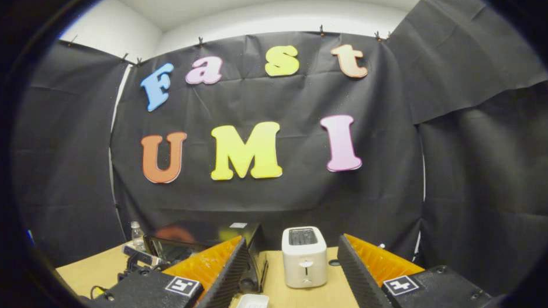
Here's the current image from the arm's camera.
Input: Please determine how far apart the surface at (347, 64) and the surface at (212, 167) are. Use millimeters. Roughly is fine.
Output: It comes to 976 mm.
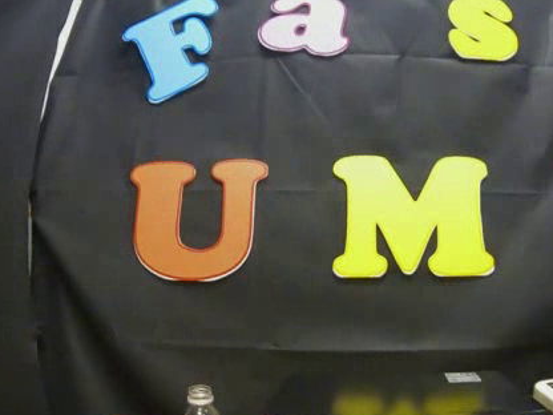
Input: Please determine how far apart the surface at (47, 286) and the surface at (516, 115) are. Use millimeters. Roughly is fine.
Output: It comes to 1202 mm.
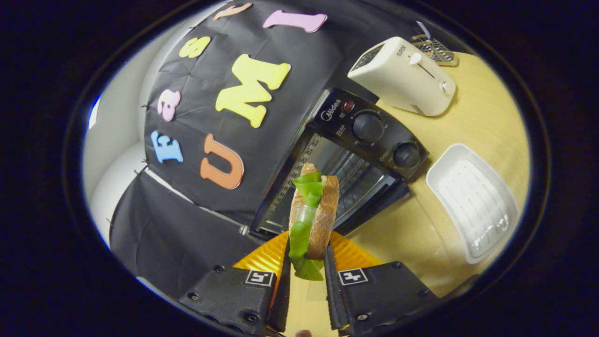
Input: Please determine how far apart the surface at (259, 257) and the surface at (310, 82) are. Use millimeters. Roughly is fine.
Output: It comes to 622 mm.
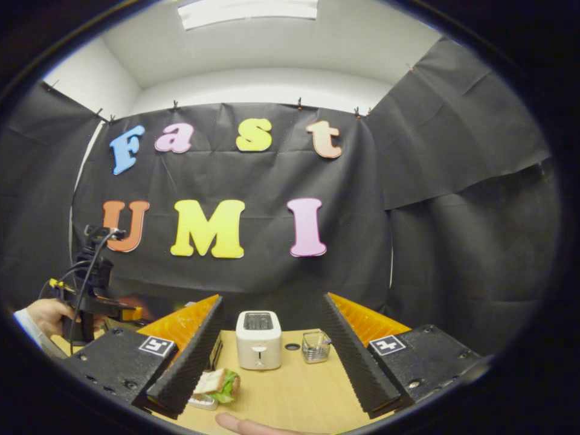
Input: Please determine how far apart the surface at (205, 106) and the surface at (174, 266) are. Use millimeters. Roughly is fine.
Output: It comes to 1079 mm.
